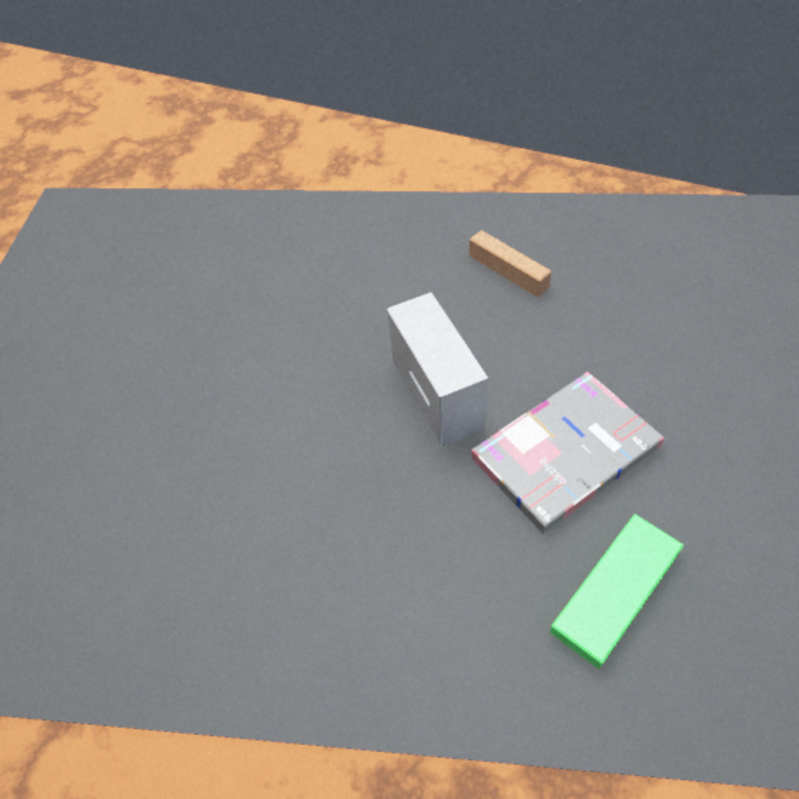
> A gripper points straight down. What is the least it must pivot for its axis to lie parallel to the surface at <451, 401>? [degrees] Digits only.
1
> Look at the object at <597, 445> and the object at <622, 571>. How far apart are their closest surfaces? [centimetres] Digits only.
2.0
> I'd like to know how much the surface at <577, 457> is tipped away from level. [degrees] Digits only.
0
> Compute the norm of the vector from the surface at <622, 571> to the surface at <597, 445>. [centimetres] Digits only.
6.4
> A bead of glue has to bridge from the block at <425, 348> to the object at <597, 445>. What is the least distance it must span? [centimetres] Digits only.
1.0
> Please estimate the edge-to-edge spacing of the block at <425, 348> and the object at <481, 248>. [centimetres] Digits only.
6.7
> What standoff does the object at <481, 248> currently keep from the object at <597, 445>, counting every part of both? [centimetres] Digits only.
6.4
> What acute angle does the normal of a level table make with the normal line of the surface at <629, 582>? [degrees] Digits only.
0
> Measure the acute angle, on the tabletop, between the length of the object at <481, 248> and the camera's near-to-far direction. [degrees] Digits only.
40
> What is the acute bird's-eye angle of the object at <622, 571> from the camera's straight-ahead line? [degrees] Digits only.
46
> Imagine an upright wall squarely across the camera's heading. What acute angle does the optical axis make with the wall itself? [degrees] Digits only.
36
